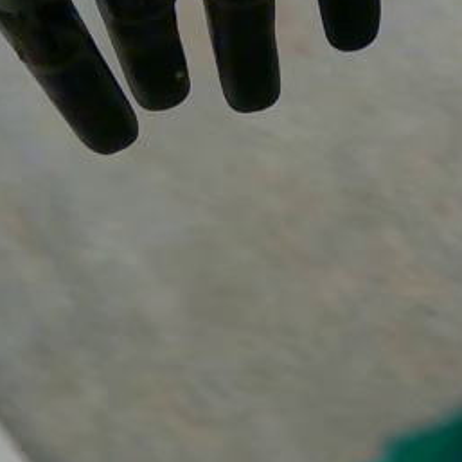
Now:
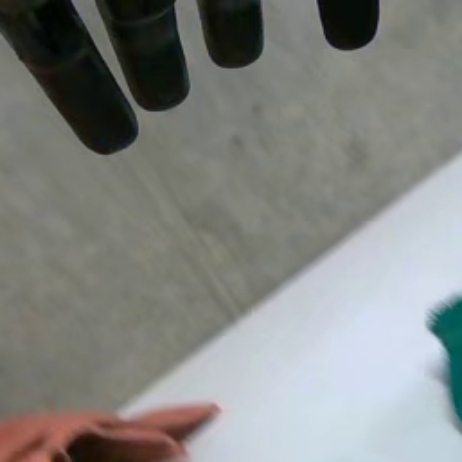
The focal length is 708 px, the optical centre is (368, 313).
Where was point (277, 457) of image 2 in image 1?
out of view
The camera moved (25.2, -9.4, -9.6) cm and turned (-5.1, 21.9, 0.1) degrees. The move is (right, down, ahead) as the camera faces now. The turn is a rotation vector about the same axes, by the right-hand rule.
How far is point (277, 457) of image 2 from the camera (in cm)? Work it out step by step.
In image 1: out of view, so can't triangulate
Estimated depth ≈ 45.4 cm
